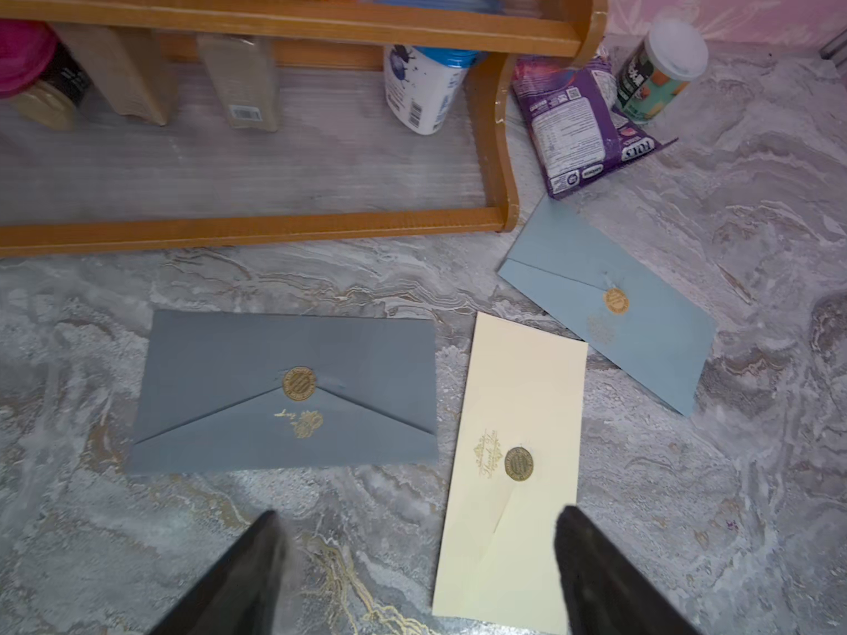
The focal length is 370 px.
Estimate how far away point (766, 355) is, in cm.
39.1
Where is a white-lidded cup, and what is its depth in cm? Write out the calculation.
Position in the image: (660, 69)
Endpoints: (638, 47), (679, 93)
Span in the image = √((679 - 638)² + (93 - 47)²) = 62 px
True span ≈ 6.2 cm
Depth = focal length × true span / span in the image = 370 × 6.2 / 62 = 37.0 cm
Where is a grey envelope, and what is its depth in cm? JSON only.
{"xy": [285, 390], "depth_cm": 28.8}
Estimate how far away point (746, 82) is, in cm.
50.2
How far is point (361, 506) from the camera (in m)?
0.28
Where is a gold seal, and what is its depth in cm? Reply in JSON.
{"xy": [519, 464], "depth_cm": 31.1}
